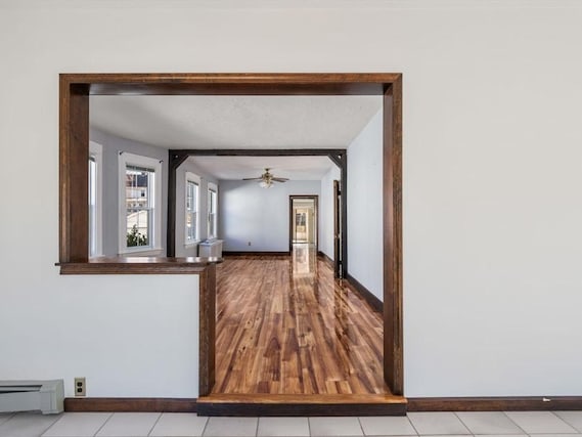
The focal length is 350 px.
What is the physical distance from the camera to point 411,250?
7.27 ft

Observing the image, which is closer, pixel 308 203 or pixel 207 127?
pixel 207 127

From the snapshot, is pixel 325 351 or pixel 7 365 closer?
pixel 7 365

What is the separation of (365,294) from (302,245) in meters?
11.0

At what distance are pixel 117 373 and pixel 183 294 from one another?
64 cm

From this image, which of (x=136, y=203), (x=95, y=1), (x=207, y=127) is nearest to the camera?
(x=95, y=1)

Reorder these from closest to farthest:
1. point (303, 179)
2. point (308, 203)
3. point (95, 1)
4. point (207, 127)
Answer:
1. point (95, 1)
2. point (207, 127)
3. point (303, 179)
4. point (308, 203)

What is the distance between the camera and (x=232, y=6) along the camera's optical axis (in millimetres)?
2162

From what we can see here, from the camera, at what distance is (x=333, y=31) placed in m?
2.21

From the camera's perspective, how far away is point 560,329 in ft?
7.37

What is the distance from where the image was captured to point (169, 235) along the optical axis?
21.0 feet

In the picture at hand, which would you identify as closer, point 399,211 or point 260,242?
point 399,211

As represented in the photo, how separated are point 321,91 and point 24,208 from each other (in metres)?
2.03

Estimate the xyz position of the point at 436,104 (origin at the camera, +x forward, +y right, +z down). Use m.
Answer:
(2.22, 0.90, -0.70)

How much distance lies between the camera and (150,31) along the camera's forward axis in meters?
2.18

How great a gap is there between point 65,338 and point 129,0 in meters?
2.11

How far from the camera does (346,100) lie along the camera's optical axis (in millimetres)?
3760

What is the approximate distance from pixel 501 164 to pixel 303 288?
4.19m

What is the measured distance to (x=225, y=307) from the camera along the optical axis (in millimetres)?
4558

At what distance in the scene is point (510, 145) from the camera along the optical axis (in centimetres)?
223

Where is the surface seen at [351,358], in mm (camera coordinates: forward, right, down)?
(2928, 496, 1156)

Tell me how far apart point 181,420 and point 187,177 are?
6.24 meters

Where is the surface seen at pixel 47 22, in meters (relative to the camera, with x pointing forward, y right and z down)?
(2.15, -1.52, -1.23)
